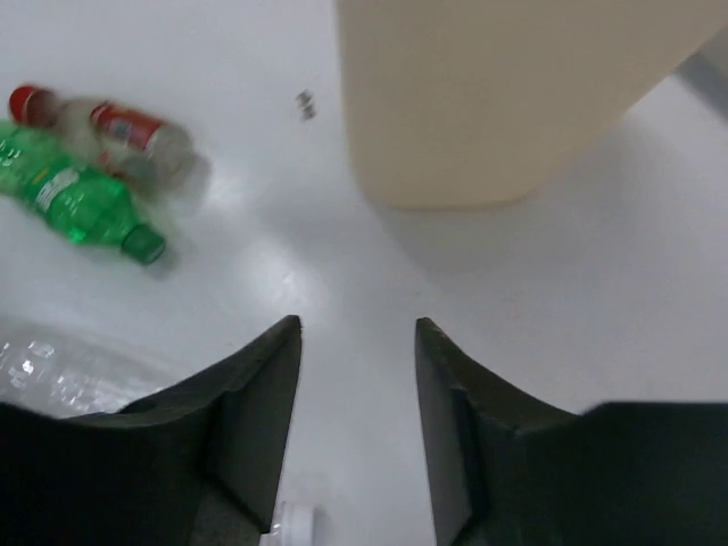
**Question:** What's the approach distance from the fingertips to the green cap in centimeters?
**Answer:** 15.6cm

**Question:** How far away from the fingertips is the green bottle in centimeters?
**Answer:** 29.1cm

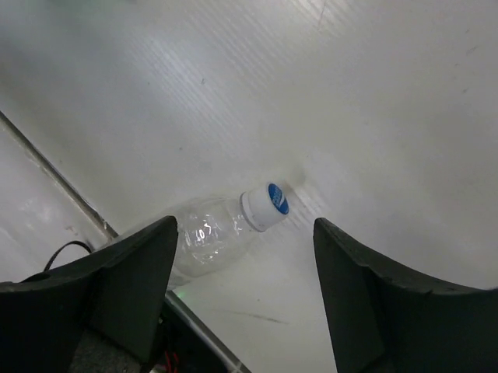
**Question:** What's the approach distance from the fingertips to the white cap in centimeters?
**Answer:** 4.1cm

